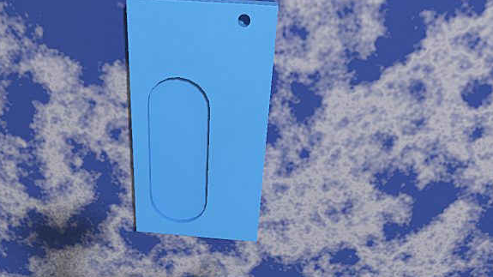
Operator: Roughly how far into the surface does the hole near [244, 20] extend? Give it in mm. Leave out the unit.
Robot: 10
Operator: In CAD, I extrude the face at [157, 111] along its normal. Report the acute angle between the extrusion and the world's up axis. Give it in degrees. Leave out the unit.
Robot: 0
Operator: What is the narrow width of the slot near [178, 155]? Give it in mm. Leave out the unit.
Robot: 42
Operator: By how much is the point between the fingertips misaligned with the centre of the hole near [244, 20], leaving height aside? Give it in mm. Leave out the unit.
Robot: 44
